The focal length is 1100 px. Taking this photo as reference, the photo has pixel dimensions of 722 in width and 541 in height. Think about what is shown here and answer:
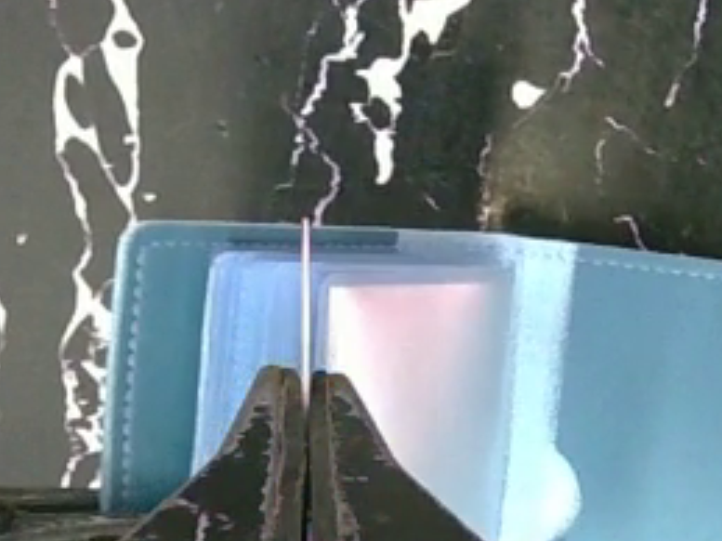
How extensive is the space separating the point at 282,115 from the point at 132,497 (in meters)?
0.096

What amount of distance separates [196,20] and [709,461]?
146 millimetres

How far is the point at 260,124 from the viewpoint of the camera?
0.803 feet

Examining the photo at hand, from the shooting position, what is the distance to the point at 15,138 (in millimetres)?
270

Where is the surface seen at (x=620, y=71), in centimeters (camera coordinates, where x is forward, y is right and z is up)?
(21.5, 5.0, 3.9)

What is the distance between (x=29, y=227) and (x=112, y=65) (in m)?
0.047

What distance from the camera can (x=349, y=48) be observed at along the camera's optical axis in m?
0.235

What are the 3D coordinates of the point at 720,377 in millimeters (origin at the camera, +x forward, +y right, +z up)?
(215, 70, -21)

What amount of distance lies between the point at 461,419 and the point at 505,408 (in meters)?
0.012

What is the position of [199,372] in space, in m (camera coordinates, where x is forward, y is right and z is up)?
(0.186, -0.028, -0.017)

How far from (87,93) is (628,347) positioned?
0.139m

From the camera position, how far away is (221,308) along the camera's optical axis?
184mm

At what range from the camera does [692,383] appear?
0.715 ft

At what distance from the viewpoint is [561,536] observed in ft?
0.759

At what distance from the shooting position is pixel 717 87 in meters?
0.208

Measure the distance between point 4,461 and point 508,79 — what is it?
6.33 inches

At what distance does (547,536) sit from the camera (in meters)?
0.232

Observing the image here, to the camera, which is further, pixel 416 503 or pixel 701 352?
pixel 701 352

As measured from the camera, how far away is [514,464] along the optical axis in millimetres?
234
